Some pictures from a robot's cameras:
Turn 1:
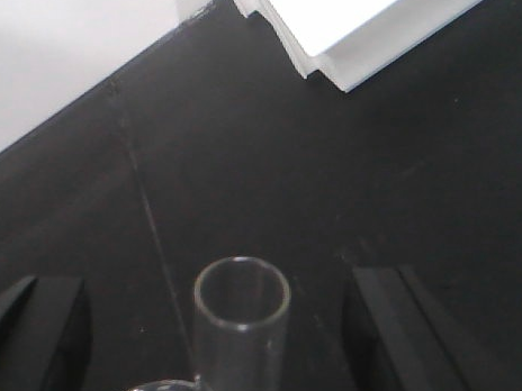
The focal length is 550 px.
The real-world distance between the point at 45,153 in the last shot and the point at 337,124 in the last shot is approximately 0.321 m.
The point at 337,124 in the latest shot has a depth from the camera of 0.359 m.
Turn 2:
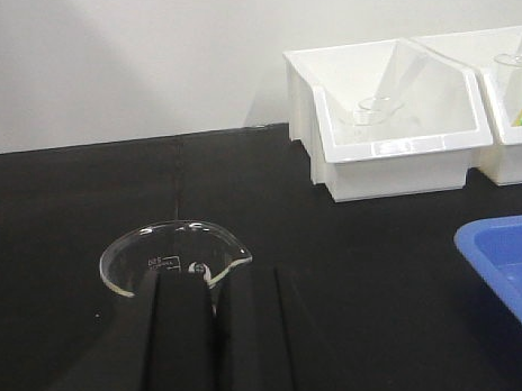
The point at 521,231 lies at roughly 0.442 m from the camera.
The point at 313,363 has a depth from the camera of 0.085 m.
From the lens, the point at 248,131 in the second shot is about 0.775 m away.
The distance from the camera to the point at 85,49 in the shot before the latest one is 0.562 m.
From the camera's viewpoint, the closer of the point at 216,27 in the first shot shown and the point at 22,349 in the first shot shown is the point at 22,349 in the first shot shown.
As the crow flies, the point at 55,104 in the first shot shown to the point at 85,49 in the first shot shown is 0.072 m.
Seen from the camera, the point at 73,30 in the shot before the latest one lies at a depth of 0.547 m.
